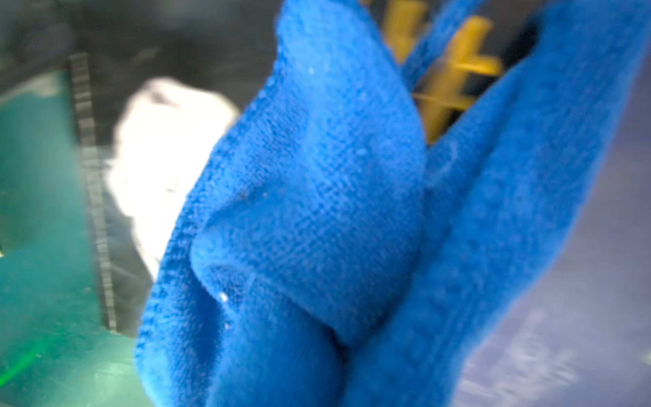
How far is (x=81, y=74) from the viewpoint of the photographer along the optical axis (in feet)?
0.261

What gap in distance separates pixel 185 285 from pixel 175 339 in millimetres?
18

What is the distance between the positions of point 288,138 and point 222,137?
0.070 feet

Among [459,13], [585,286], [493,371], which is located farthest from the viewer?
[493,371]

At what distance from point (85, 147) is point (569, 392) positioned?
241 millimetres

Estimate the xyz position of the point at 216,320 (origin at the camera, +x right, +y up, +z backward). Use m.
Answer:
(-0.038, -0.040, -0.080)

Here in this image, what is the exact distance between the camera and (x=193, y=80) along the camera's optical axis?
0.077 meters

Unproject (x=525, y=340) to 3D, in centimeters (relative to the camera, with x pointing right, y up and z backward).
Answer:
(9.2, -6.0, -10.4)

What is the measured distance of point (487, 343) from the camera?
106 millimetres

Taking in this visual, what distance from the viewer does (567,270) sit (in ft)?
0.293

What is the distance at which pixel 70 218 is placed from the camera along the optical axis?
10.1 cm

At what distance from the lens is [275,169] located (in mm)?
71

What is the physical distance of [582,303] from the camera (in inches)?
3.70

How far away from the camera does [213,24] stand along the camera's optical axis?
7.0cm

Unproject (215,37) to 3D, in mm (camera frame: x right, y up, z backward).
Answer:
(-34, 47, -71)

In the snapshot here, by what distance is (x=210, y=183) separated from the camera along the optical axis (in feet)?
0.242

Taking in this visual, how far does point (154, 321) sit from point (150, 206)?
0.042 metres

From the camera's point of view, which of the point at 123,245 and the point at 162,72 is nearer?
the point at 162,72

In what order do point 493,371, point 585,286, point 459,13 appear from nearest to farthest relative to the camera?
point 459,13, point 585,286, point 493,371

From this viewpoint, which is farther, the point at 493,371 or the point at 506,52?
the point at 493,371

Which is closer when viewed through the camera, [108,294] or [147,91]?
[147,91]
